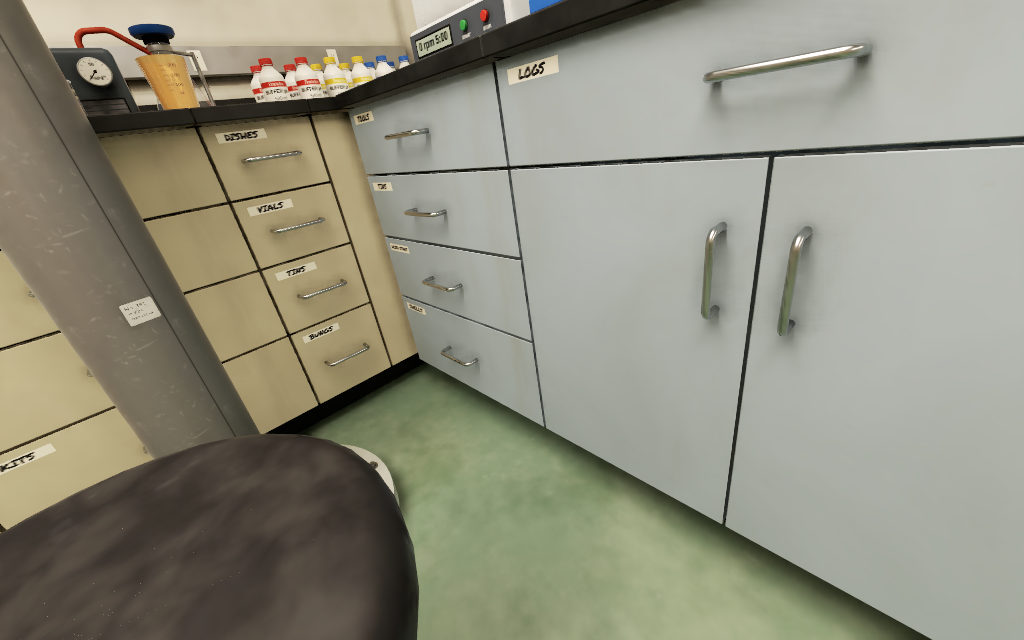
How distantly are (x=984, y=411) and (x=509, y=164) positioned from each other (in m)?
0.657

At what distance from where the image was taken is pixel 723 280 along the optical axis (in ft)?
1.653

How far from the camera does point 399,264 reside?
114.7cm

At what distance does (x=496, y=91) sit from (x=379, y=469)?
865mm

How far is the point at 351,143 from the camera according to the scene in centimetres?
106.9

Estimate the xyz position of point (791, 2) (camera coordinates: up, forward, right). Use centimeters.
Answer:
(28.6, 36.0, 25.2)

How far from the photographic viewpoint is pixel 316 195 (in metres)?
1.038

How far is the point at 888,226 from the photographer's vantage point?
37.4 centimetres

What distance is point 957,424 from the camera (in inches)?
15.60

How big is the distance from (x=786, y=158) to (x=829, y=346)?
0.213 meters

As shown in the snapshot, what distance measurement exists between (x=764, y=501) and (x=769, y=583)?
206mm

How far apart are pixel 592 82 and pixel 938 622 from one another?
2.608 ft

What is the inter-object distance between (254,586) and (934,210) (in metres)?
0.572

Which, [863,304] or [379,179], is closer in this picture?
[863,304]

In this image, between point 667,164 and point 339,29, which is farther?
point 339,29

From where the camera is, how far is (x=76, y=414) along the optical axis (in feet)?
2.689

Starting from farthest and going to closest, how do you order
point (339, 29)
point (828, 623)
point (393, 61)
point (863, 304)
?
point (393, 61), point (339, 29), point (828, 623), point (863, 304)

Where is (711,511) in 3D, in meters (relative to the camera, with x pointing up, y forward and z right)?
(-0.324, 0.676, 0.338)

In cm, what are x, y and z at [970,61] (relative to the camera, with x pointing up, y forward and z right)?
(19.6, 30.4, 34.9)

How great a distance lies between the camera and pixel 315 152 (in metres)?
1.014

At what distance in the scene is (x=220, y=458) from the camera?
1.001 feet

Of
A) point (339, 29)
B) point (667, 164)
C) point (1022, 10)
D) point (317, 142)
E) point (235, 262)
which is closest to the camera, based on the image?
point (1022, 10)

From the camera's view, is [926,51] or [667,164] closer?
[926,51]
